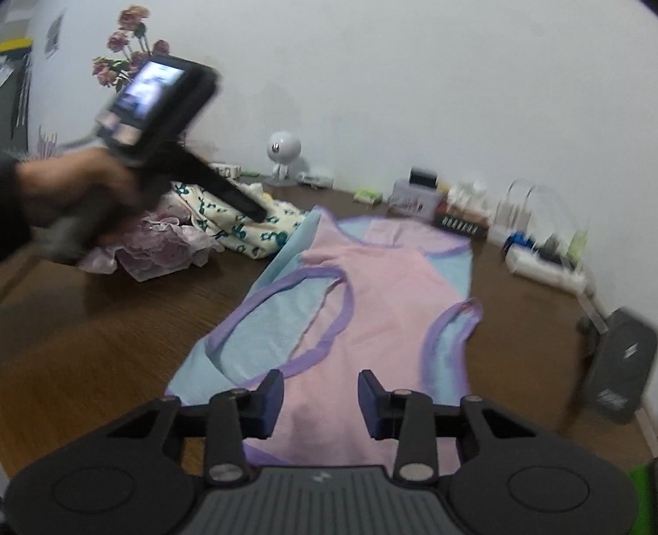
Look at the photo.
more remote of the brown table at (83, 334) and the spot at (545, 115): spot at (545, 115)
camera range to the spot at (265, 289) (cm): 35.2
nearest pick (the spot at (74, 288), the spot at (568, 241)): spot at (74, 288)
